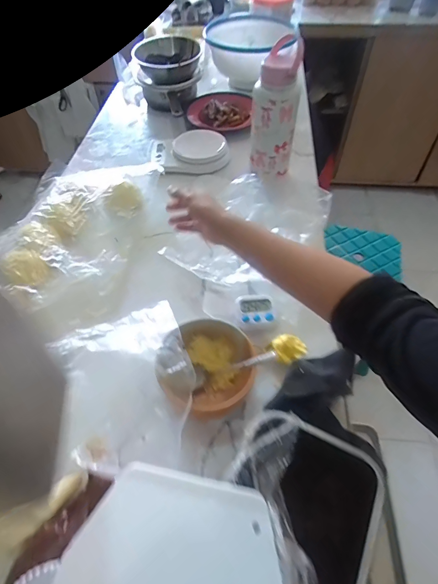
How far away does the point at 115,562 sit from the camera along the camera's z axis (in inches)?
12.19

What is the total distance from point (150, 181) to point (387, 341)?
1.893 feet

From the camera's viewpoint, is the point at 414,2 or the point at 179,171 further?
the point at 414,2

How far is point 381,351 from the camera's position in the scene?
322mm

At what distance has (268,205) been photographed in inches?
28.34

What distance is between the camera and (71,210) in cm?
66.9

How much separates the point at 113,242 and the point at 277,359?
370 millimetres

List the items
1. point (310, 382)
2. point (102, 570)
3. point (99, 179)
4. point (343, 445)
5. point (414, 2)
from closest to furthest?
point (102, 570)
point (343, 445)
point (310, 382)
point (99, 179)
point (414, 2)

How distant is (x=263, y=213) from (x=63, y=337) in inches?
17.37

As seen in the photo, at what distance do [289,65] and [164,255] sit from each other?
40.0 centimetres

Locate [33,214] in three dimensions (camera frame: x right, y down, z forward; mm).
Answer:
(-348, -145, 656)

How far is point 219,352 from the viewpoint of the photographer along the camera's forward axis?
1.675ft

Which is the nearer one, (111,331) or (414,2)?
(111,331)

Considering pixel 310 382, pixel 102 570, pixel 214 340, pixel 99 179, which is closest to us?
pixel 102 570

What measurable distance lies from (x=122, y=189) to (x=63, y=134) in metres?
1.31

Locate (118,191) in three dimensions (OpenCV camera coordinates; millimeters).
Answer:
(-200, -200, 699)

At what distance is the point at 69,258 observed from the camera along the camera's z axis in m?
0.61

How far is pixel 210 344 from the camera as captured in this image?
1.689ft

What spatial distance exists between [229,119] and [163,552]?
0.92m

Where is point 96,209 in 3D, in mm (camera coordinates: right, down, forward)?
(-237, -159, 676)

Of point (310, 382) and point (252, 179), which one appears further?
point (252, 179)

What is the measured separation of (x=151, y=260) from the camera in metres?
0.65

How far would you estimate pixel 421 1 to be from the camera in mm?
1397
